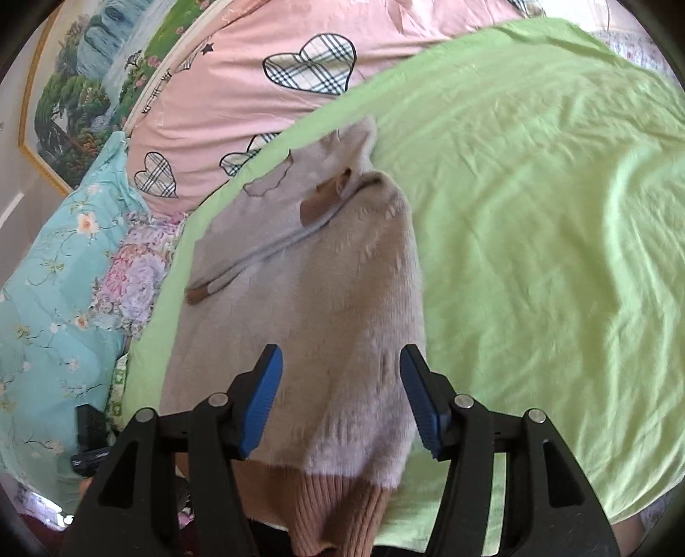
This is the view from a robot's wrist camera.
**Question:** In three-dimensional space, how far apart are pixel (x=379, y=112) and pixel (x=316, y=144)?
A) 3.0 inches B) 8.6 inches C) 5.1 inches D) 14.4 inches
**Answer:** C

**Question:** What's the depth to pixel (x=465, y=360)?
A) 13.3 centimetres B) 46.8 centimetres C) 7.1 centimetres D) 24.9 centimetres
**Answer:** A

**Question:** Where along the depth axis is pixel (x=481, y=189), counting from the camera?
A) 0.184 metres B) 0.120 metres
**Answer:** A

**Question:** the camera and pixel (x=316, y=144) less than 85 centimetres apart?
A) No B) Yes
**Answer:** B

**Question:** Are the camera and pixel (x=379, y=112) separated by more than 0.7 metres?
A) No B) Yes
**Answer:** A

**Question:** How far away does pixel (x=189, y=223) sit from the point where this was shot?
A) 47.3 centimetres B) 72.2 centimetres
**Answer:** B

